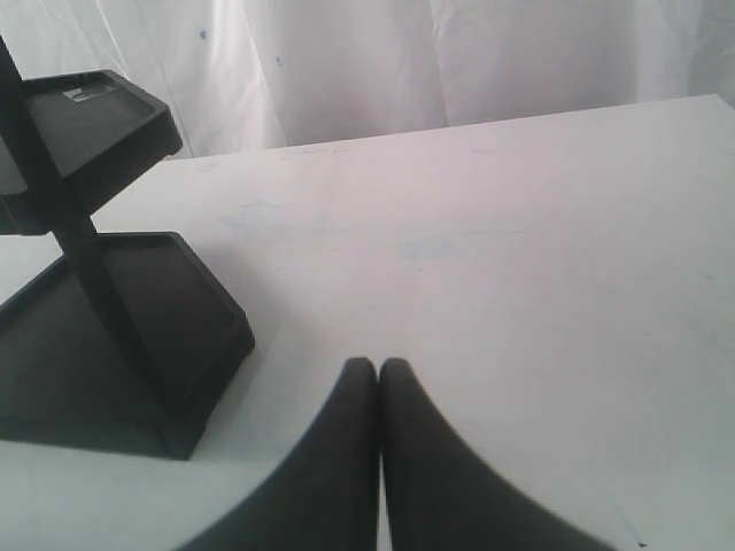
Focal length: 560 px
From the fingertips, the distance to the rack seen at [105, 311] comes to 17.7 cm.
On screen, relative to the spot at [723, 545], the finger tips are higher.
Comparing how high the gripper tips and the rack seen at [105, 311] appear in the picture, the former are lower.
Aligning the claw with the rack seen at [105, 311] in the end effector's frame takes 11.6 cm to the left and 4.0 cm down.
